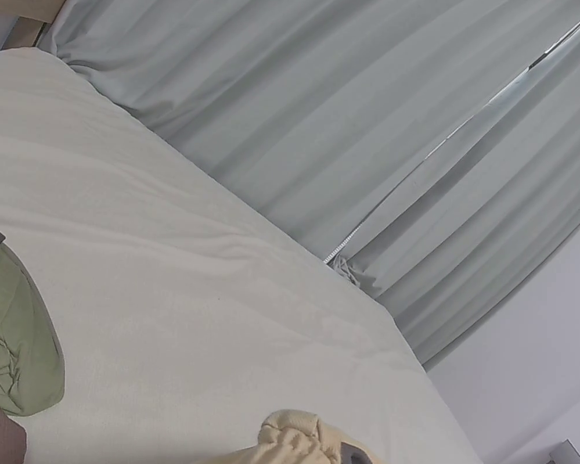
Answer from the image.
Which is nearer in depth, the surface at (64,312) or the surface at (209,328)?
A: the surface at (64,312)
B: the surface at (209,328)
A
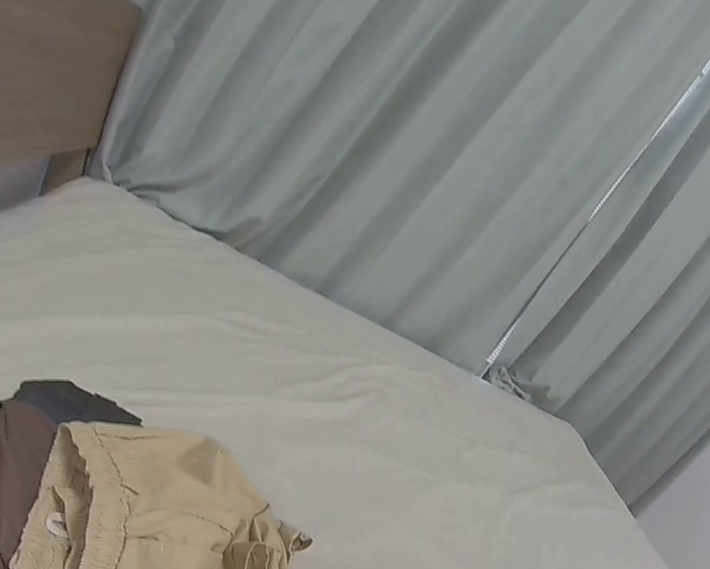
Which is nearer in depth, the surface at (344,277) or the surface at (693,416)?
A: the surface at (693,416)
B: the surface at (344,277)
B
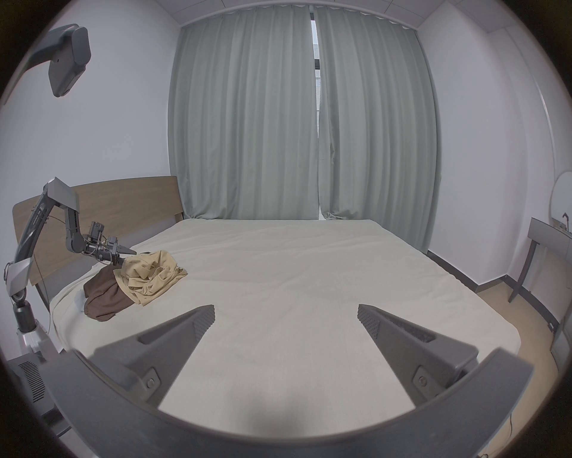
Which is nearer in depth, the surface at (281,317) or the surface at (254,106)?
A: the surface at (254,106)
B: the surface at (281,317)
B
